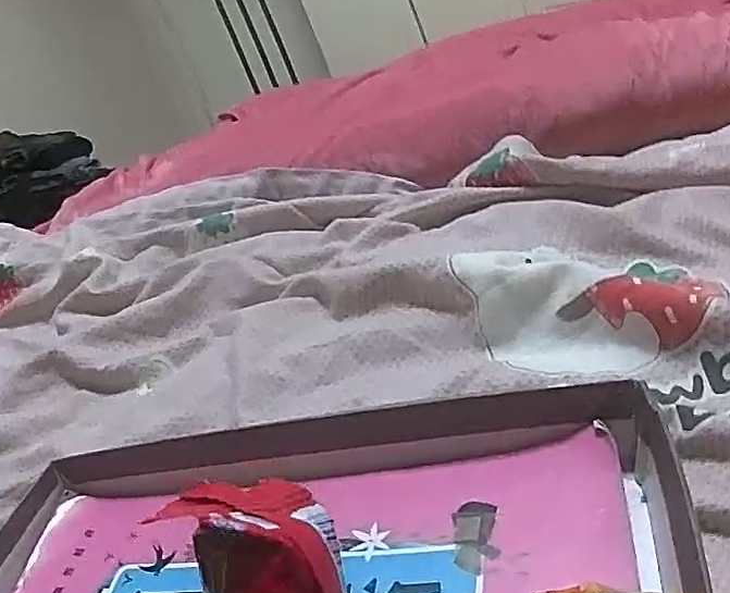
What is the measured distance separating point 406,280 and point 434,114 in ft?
1.012

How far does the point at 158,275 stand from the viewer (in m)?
0.559

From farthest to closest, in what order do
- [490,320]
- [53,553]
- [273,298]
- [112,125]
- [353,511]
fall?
[112,125] > [273,298] > [490,320] > [53,553] > [353,511]

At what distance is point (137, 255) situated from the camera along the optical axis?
0.613 metres

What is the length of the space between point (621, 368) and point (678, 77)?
17.50 inches

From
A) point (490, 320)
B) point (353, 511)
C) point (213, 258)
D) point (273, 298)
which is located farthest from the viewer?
point (213, 258)

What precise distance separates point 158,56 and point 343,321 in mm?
3265

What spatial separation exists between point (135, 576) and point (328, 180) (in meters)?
0.435

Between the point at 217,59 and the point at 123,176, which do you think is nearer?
the point at 123,176

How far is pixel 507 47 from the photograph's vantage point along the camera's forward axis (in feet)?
2.571

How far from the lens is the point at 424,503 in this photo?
0.865 feet

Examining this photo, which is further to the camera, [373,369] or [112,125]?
[112,125]

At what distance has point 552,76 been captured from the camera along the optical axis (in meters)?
0.647

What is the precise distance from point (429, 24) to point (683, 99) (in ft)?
6.612

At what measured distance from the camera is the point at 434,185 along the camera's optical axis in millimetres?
629

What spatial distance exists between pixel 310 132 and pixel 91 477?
47.5 centimetres

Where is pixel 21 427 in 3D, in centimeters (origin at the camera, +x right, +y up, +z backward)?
(-23.7, -8.2, -41.3)

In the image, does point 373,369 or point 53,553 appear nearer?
point 53,553

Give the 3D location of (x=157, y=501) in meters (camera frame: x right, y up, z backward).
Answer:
(-0.105, -0.102, -0.315)

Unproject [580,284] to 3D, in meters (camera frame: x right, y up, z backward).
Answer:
(0.110, 0.010, -0.332)

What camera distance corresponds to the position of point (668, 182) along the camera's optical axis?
0.438 m

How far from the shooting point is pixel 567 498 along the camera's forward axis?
0.239m

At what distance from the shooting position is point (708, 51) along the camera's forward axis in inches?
24.13
